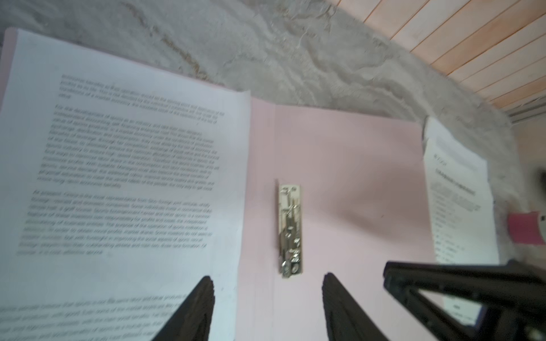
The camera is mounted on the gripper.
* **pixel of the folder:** (x=354, y=176)
